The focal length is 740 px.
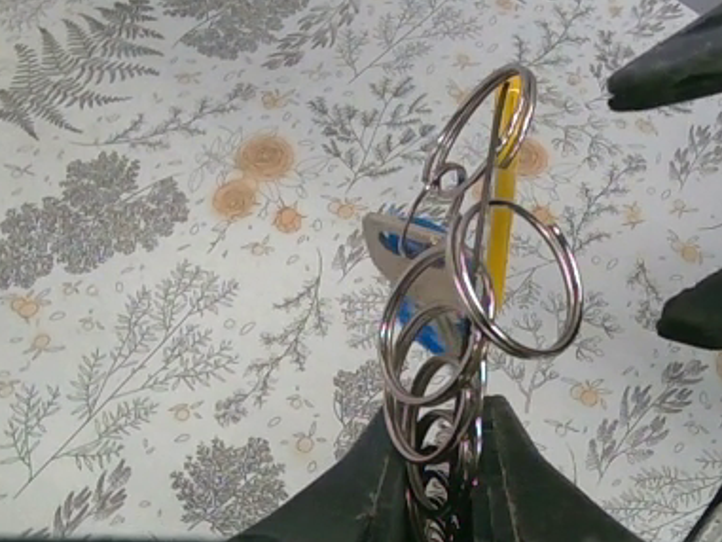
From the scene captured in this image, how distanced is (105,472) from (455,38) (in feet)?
1.348

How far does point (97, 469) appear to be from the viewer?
0.416 metres

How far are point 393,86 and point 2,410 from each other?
0.341 metres

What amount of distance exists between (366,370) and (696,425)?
0.207 metres

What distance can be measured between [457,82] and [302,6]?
14.2cm

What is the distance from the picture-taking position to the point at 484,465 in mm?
102

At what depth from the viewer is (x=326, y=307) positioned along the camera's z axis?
47.0 centimetres

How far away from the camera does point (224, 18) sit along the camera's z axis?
1.981ft

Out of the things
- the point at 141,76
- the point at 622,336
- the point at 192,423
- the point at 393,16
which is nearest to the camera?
the point at 192,423

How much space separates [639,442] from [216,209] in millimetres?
310

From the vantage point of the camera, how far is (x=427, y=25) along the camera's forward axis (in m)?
0.607

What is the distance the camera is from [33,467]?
0.417m

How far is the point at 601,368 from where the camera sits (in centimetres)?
44.9

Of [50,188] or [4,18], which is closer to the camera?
[50,188]

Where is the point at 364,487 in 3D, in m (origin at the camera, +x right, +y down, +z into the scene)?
(0.001, 0.028, 0.093)

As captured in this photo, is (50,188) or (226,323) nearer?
(226,323)

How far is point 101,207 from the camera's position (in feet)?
1.665

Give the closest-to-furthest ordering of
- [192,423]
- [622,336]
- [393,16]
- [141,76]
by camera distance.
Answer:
[192,423] → [622,336] → [141,76] → [393,16]

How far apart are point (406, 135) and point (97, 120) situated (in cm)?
21.5

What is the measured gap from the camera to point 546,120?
55.7 centimetres

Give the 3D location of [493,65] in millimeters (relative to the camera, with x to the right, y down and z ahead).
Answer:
(106, -162, 586)

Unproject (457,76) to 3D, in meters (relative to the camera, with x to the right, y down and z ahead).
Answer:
(0.076, -0.150, 0.578)

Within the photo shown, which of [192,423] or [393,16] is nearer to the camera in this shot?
[192,423]
